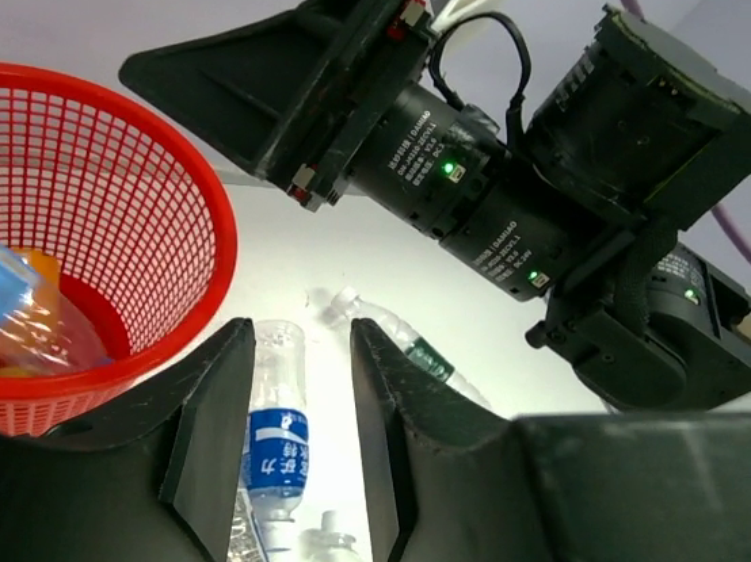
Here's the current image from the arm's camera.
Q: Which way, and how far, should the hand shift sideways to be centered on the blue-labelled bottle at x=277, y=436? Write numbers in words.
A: left three centimetres
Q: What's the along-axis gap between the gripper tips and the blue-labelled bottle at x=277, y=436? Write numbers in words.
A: ten centimetres
